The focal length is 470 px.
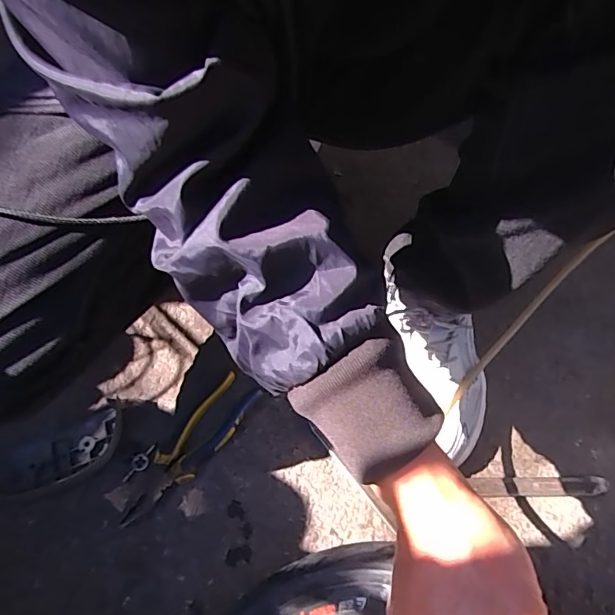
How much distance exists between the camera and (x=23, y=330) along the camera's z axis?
343 millimetres

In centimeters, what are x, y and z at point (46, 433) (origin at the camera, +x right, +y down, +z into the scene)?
(-30.0, 14.4, 54.7)

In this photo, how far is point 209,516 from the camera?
0.497m

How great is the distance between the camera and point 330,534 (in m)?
0.482

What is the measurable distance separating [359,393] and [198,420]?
1.086 feet

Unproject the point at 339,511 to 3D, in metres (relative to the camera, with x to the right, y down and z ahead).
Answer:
(0.033, 0.211, 0.493)

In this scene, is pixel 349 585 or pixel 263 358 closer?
pixel 263 358

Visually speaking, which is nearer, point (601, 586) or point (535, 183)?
point (535, 183)

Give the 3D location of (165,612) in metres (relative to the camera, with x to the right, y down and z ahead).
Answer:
(-0.134, 0.287, 0.452)

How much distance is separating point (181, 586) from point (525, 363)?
447 mm

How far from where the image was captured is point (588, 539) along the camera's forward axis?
0.465m

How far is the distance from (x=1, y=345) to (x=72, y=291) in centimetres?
6.0

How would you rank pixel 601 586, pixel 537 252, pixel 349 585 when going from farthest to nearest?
pixel 601 586 → pixel 349 585 → pixel 537 252

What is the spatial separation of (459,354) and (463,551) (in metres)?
0.276

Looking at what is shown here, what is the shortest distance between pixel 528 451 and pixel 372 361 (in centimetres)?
34.2

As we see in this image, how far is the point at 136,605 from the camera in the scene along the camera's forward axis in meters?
0.456

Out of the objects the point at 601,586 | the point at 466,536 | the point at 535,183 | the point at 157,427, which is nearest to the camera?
the point at 466,536

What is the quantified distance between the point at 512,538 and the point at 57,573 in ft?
1.458

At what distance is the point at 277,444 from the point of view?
535mm

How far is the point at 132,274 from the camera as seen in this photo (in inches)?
16.53

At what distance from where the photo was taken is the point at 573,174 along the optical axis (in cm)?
26.1

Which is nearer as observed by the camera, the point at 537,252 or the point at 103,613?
the point at 537,252

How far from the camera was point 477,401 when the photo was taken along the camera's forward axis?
1.650ft
